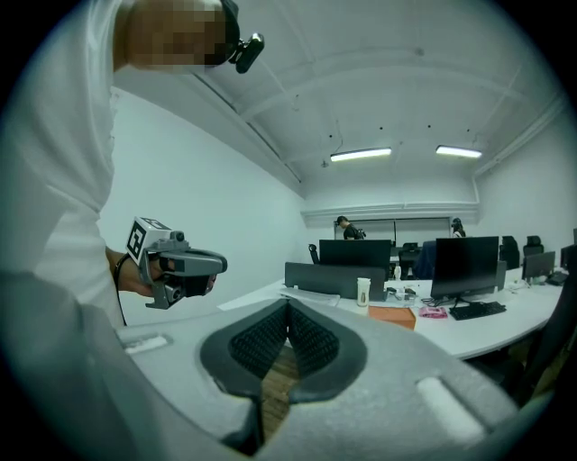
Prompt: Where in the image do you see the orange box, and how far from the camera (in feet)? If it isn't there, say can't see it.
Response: (393, 315), 2 ft

